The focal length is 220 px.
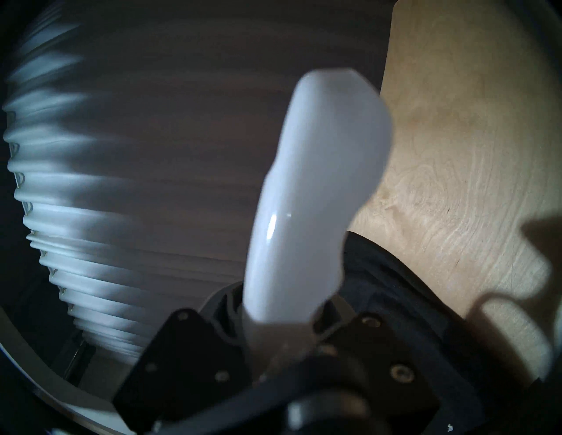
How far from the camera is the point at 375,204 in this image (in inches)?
13.54

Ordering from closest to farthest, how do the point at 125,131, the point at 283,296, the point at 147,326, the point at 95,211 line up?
the point at 283,296 → the point at 125,131 → the point at 95,211 → the point at 147,326

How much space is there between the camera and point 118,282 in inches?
55.25

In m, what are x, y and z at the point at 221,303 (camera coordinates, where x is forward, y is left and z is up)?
(0.089, 0.024, -0.038)

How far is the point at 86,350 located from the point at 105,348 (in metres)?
0.492

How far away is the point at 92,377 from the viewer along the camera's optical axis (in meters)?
1.952

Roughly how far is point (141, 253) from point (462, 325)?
1532mm

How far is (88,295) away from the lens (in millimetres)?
1523

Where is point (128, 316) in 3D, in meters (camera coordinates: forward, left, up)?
(1.591, 1.244, -0.846)

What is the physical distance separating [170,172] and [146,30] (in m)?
0.663

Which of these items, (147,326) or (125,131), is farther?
(147,326)

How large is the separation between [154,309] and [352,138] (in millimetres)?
1892

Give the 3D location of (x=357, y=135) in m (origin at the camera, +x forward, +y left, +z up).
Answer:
(0.063, -0.024, 0.025)

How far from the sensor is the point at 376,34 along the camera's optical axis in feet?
2.424

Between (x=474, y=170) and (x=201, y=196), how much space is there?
3.679 ft

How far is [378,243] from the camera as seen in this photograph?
323 millimetres

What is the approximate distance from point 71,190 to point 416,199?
66.23 inches

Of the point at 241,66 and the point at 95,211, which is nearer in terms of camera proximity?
the point at 241,66

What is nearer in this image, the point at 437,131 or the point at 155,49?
the point at 437,131

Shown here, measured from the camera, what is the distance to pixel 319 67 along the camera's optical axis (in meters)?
0.814

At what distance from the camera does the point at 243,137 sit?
96.7cm

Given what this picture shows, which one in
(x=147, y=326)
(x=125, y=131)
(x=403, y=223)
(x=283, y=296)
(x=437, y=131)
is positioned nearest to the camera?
(x=283, y=296)

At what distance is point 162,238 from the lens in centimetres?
124.1
